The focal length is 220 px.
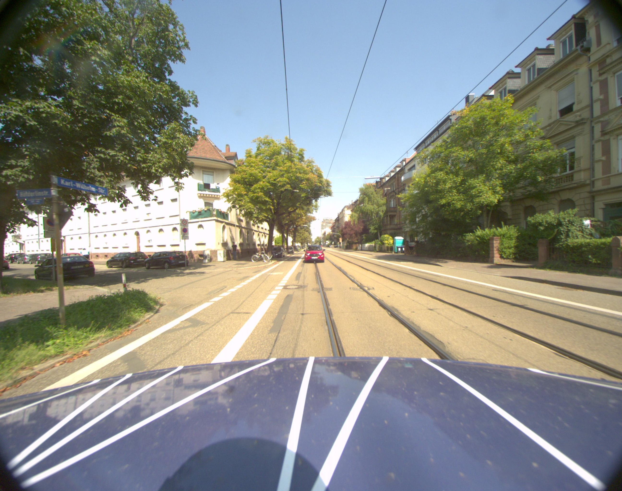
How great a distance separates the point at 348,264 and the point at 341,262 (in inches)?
52.5

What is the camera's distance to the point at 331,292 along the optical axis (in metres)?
8.23

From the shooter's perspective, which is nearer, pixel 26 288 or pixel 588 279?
pixel 588 279

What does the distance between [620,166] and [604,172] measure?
57cm

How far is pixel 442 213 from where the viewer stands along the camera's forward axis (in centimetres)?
1596

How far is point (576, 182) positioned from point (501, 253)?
7.08 meters

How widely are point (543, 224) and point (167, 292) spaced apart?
1709 cm

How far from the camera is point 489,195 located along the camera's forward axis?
43.1 feet

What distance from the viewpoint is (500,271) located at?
12150 millimetres

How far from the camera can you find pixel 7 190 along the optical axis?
270 inches

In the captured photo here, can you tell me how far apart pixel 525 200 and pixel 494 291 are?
15578 mm

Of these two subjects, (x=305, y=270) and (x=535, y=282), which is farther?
(x=305, y=270)

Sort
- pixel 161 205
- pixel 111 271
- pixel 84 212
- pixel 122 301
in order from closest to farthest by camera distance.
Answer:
pixel 122 301 < pixel 84 212 < pixel 111 271 < pixel 161 205

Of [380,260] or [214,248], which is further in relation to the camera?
[380,260]

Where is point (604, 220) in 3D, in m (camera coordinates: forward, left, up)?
(12.98, -17.36, 1.61)

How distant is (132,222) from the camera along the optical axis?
86.2ft

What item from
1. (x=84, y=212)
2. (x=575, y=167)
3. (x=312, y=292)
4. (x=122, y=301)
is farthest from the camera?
(x=575, y=167)

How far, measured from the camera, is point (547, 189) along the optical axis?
51.9ft

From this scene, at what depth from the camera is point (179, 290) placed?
920cm

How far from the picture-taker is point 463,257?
1649 cm

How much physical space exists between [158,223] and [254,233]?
1272 cm

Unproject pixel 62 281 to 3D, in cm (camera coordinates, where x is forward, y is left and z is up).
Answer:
(1301, 1485, -202)

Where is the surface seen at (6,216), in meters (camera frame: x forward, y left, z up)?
(7.81, 10.95, 1.11)
